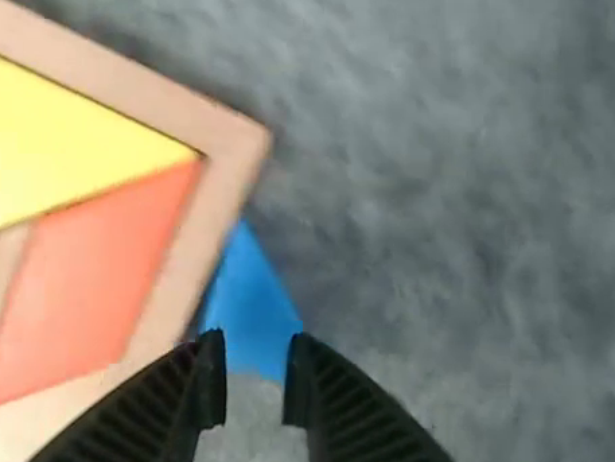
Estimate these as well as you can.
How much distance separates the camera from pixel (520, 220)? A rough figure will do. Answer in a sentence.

The range from the camera to pixel (520, 220) is 14 centimeters.

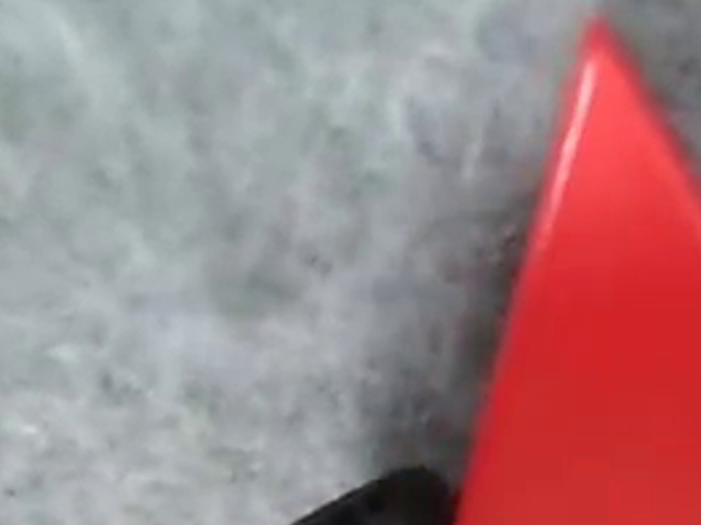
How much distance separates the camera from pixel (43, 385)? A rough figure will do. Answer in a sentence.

The range from the camera to pixel (43, 385) is 11 centimeters.

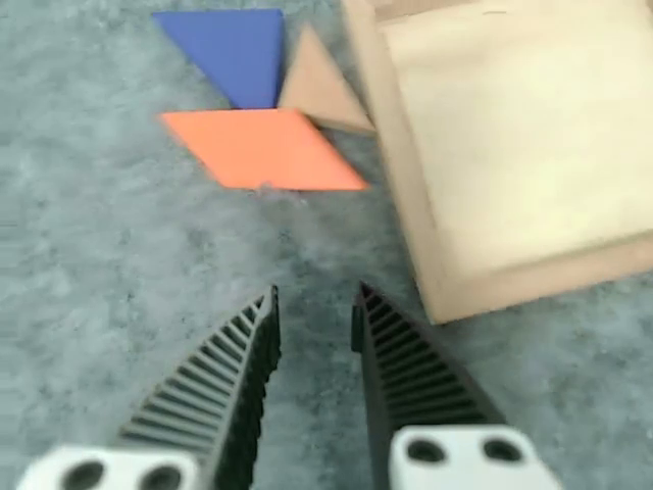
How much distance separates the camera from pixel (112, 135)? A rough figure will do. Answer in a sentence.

The range from the camera to pixel (112, 135) is 16 centimeters.

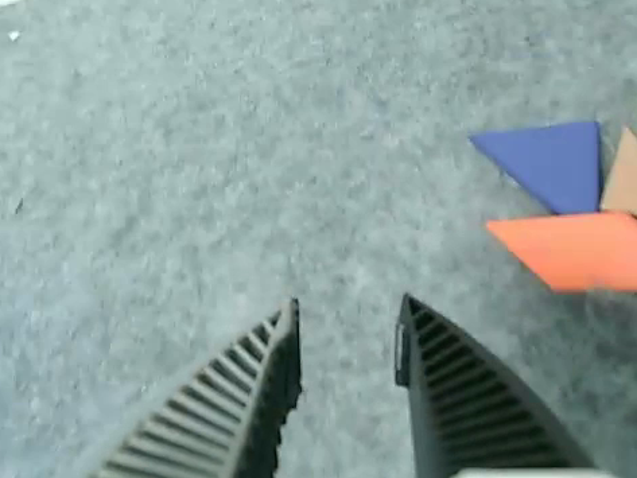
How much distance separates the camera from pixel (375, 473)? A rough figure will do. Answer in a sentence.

The range from the camera to pixel (375, 473) is 20 centimeters.

